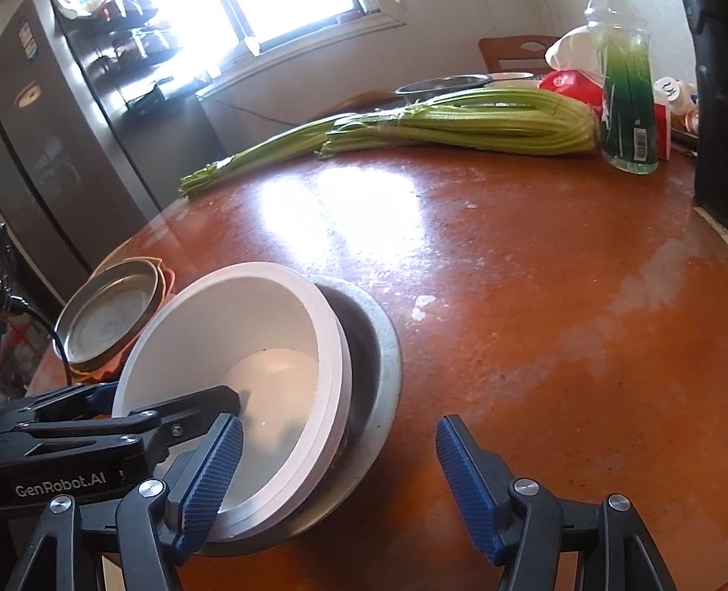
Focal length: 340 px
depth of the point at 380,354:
12.5 cm.
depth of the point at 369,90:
120.8 cm.
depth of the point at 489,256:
21.8 cm.
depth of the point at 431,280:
21.7 cm.
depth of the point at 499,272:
20.4 cm.
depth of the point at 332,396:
9.6 cm.
